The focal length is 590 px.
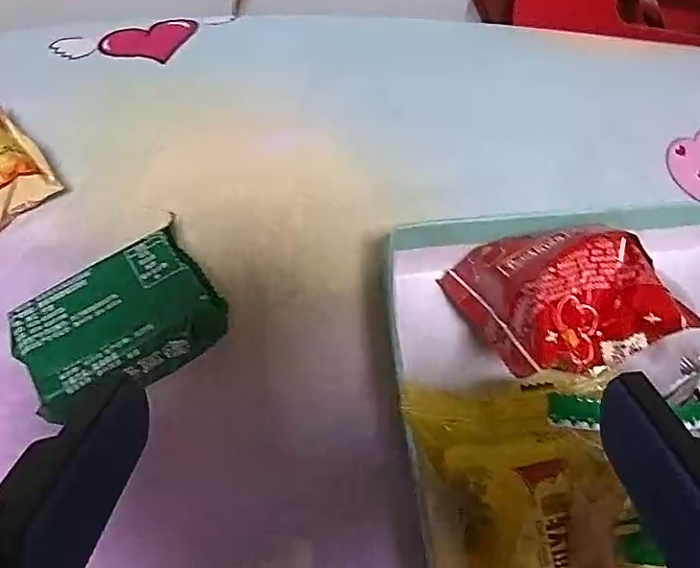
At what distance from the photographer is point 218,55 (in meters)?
0.290

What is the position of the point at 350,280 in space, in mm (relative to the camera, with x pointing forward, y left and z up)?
(228, 0, 1)

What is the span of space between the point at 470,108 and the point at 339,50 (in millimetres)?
79

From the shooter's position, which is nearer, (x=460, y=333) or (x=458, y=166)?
(x=460, y=333)

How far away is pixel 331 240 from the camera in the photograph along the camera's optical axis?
0.778ft

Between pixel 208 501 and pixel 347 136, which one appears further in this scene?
pixel 347 136

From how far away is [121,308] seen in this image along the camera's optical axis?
190 millimetres

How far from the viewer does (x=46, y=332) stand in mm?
182

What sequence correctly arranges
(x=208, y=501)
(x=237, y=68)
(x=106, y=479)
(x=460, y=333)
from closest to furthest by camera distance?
(x=106, y=479) → (x=208, y=501) → (x=460, y=333) → (x=237, y=68)

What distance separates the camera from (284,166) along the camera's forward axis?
25.4cm

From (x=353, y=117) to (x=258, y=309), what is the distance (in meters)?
0.111

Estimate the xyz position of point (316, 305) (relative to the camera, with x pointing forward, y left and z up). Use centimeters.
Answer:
(22.1, 1.3, -0.8)

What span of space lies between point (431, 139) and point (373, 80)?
0.050 meters

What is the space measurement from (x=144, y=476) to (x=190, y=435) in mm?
22

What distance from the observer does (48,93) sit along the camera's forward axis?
0.870 feet

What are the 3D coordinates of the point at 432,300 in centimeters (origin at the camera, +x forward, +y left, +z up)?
(22.4, -3.1, -0.7)

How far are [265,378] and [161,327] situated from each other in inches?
1.60

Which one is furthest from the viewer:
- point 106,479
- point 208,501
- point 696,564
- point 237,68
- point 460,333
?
point 237,68

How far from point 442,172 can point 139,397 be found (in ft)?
0.619

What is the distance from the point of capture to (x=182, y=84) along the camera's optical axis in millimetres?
275

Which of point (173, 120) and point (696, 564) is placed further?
point (173, 120)

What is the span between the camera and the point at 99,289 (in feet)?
0.632

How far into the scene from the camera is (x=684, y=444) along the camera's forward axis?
0.274ft
